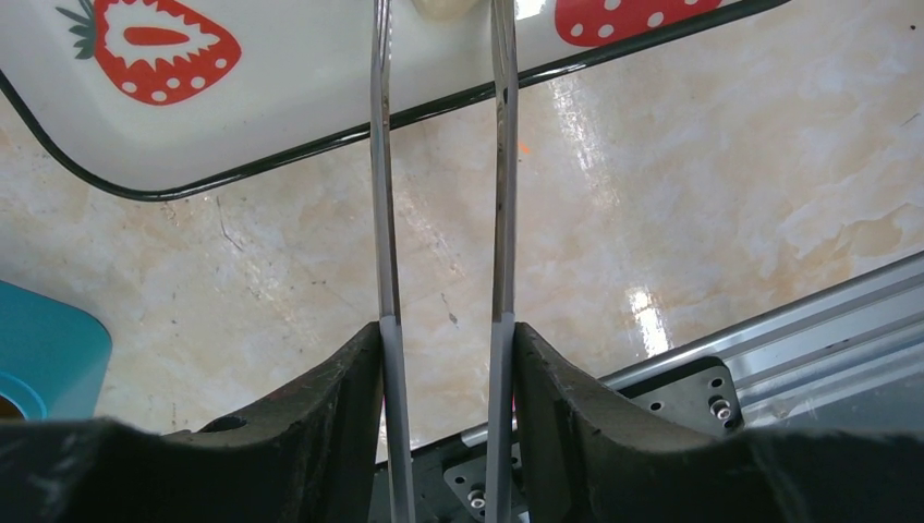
Input: From the camera's perspective, does the hand sit right or left of the strawberry tray at (x=174, y=95)?
Output: Right
Input: Which way along the left-right axis of the frame is the hand from the teal box at (x=56, y=343)?
Output: Right
Input: If someone slid the teal box at (x=56, y=343) over to the strawberry tray at (x=174, y=95), would it travel up or down in the frame?
Output: Up
